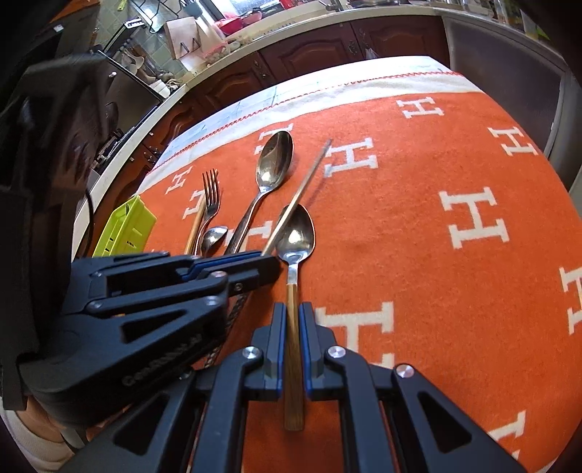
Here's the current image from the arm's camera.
How far does the camera sit from the wooden-handled spoon seen at (296, 236)? A rough figure will do.
Answer:
6 inches
How far is the wooden-handled spoon seen at (296, 236) away from the orange cloth seen at (399, 226)? A rough figure will do.
Answer:
3 inches
How far apart, point to point, are the surface at (200, 140) and the green tray seen at (127, 226)? A rough figure will do.
Answer:
9 inches
Kindly provide the distance between the surface at (120, 353) and the surface at (480, 221). A rough figure will do.
Answer:
7 inches
Does the green tray seen at (127, 226) or the orange cloth seen at (399, 226) sit farther from the camera?
Answer:
the green tray
quick q: the surface at (480, 221) farther from cam than the surface at (120, 353)? Return a boolean.
Answer:
true
What's the 3D distance the surface at (259, 275) to the surface at (163, 293)? A rough figure will do.
Answer:
3 inches
